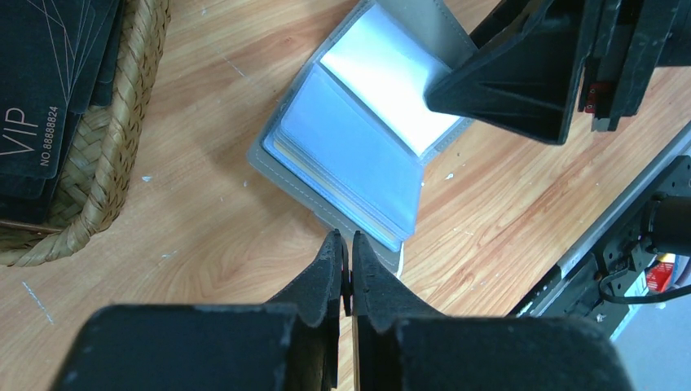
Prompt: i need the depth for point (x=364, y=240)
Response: Approx. 13 cm

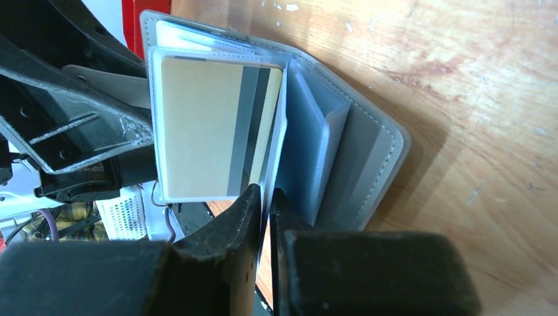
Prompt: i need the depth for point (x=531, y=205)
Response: Approx. 7 cm

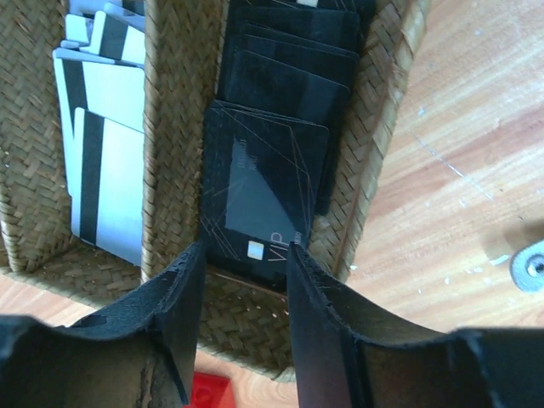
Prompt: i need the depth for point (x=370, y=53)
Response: Approx. 16 cm

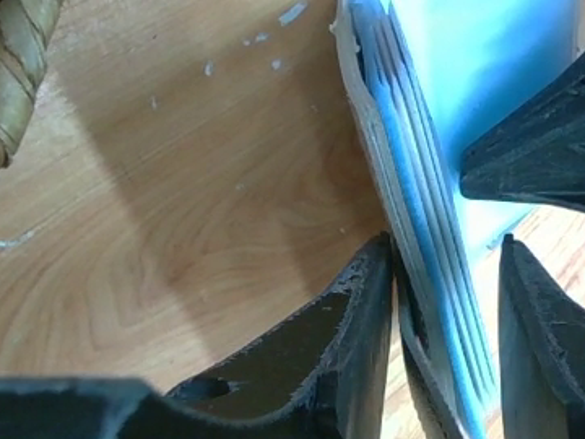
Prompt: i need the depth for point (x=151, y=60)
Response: Approx. 16 cm

